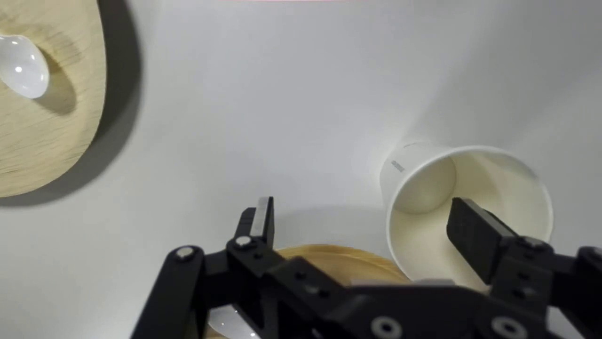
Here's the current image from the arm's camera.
When you look at this photo, can you tell me which of the two, the point at (437, 198) or the point at (360, 318), is positioned farther away from the camera that took it?
The point at (437, 198).
Say the depth of the point at (23, 178). [cm] A rough figure will do. Say it as you would aloud.
Twenty-six centimetres.
Give me the depth of the point at (347, 270). [cm] A rough figure will do. Say it as you would aloud.
Twenty-six centimetres.
Depth estimate for the point at (163, 60), please. [cm] A rough figure will do. Say it as you would aloud.
Twenty-four centimetres.
What's the distance to the point at (271, 76) from the camera position, in cm? A rough figure will do. Say it as you would aloud.
Twenty-four centimetres.
the depth at the point at (589, 120), in cm? A rough figure will do. Say it as you would aloud.
Twenty-three centimetres.
